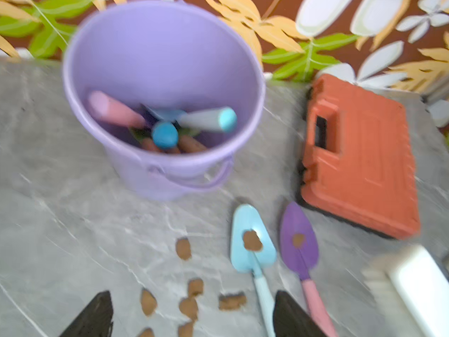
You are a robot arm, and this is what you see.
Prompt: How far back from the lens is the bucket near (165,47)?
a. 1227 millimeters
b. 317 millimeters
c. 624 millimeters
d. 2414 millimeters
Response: b.

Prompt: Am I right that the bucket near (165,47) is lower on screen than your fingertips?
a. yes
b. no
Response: b.

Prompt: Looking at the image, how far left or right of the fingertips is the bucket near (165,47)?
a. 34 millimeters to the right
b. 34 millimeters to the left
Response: b.

